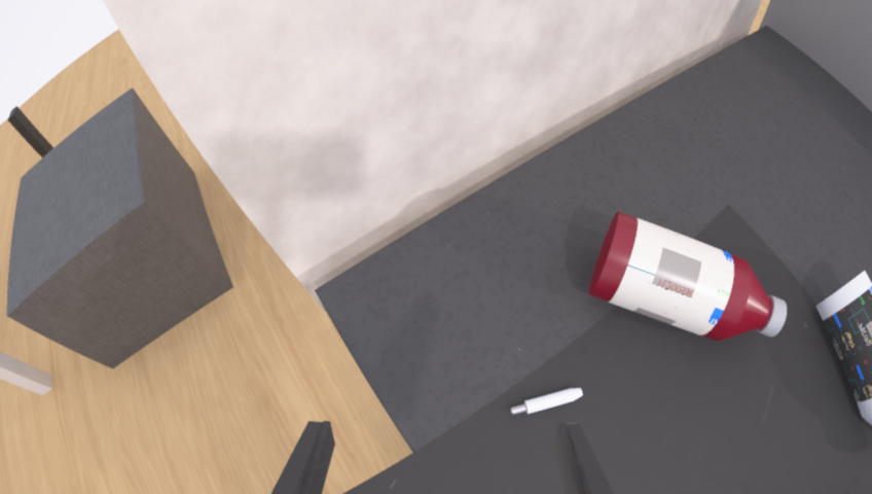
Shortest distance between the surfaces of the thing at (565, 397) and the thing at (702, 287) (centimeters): 6.4 centimeters
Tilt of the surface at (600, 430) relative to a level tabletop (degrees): 0°
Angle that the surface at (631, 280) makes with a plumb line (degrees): 38°
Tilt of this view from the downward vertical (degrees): 30°
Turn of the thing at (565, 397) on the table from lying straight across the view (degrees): 11°
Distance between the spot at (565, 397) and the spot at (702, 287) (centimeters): 11.9 centimeters
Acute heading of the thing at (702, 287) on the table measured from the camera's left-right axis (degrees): 25°
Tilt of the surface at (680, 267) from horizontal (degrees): 17°
